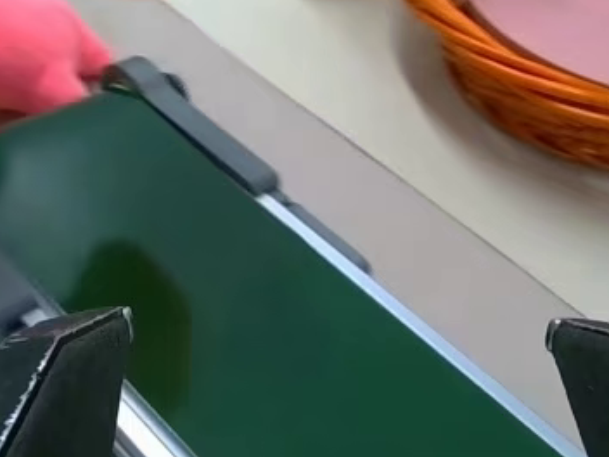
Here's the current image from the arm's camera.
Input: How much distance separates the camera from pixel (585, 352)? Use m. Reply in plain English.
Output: That's 0.091 metres.
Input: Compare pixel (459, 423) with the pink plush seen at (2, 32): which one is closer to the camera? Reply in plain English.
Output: Pixel (459, 423) is closest.
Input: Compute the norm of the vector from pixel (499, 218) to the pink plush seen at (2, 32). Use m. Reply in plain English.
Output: It comes to 0.249 metres.
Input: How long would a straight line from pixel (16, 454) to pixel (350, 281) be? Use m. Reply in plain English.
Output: Straight line: 0.170 metres.
